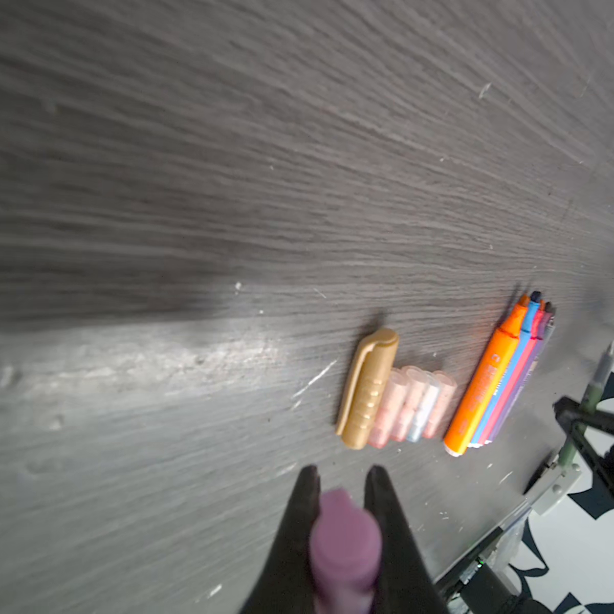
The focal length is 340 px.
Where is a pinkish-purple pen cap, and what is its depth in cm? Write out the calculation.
Position in the image: (344, 536)
Edges: (308, 551), (381, 551)
Size in the image = 381 - 308 = 73 px
True size: about 1.4 cm
Depth = focal length * true size / size in the image = 340 * 1.4 / 73 = 6.5 cm
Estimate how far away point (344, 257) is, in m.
0.12
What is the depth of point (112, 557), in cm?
12.0
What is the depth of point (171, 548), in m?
0.14
